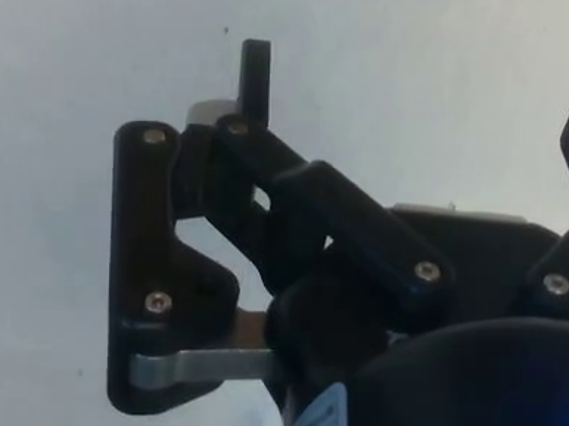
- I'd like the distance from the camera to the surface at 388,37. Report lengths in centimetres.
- Close to 43.3 cm.
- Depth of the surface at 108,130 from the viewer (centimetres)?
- Roughly 48.2 cm.
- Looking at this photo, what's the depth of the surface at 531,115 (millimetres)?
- 461 mm.
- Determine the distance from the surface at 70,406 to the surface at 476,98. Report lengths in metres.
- Somewhere around 0.379 m.
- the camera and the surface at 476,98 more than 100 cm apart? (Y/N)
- N.
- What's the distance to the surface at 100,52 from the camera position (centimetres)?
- About 44.8 cm from the camera.
